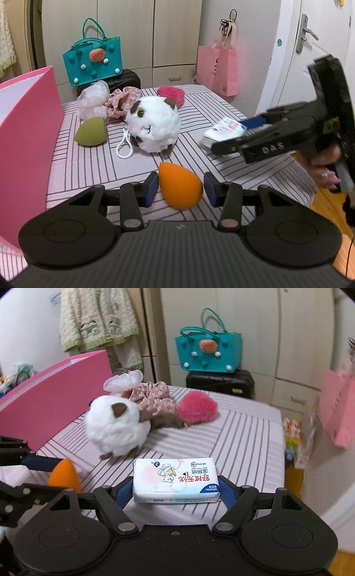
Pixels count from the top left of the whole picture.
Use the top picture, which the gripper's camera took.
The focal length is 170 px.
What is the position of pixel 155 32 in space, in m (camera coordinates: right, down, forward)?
(-0.149, -0.664, 0.898)

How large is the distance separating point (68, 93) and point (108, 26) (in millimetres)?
480

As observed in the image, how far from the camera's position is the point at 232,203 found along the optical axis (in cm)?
7.7

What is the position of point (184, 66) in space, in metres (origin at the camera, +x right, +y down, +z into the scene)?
(0.040, -0.525, 1.147)

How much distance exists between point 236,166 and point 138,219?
185 millimetres

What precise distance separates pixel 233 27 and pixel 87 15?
2.679 ft

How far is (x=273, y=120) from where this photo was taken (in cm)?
22.5

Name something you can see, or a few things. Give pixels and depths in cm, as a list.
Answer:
- striped worktop [93,160]: 20.5 cm

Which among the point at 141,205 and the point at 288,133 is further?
the point at 288,133

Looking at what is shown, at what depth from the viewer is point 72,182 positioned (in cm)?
17.1

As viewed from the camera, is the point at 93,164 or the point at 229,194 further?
the point at 93,164

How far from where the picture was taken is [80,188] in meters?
0.166

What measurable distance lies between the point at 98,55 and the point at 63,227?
0.812m

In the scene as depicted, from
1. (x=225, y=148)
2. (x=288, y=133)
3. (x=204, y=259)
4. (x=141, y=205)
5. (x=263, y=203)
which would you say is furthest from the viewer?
(x=225, y=148)

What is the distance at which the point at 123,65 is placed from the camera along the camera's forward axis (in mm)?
941

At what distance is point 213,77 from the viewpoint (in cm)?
90.6

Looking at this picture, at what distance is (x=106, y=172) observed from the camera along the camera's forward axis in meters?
0.191

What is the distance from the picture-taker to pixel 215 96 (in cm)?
40.5
